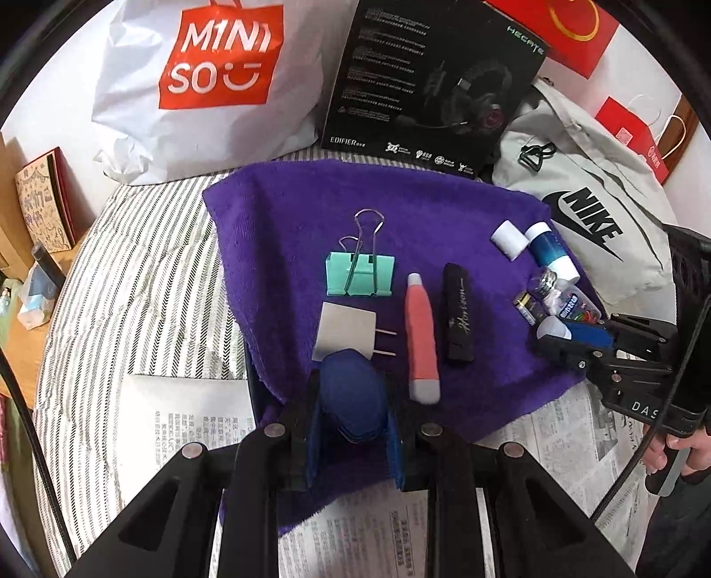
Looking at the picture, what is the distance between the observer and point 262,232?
0.158 m

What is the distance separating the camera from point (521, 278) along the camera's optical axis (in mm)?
225

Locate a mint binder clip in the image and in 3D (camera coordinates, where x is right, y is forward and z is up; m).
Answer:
(360, 276), at (0.005, 0.166, 0.020)

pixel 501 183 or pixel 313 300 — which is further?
pixel 501 183

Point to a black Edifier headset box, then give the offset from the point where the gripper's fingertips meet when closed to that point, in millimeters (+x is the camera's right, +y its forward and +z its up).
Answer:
[427,80], offset (76, 63, 263)

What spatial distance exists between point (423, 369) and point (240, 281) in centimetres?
10.7

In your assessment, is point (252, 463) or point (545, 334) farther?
point (545, 334)

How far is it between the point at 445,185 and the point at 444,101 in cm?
10.5

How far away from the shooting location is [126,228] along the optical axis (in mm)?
165

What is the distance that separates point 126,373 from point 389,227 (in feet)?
0.708

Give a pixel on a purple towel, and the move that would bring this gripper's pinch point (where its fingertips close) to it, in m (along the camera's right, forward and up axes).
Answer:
(289,214), offset (-0.044, 0.054, 0.103)

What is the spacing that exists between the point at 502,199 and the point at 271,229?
0.246 metres

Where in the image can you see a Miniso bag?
[200, 85]

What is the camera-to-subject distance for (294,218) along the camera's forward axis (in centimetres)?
18.6

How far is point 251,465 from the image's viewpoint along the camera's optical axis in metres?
0.061

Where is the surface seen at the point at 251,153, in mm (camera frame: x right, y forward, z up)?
(-90, 204, 139)

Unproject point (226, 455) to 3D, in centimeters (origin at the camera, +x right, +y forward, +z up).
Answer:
(-3.9, 7.0, -4.6)

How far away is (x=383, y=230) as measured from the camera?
0.684 feet

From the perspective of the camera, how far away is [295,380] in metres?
0.133

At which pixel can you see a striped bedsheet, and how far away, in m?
(133, 276), 0.148 m

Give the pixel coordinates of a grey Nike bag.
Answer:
(591,209)

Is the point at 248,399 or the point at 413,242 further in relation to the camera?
the point at 413,242

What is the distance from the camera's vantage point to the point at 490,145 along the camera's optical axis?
0.859 feet
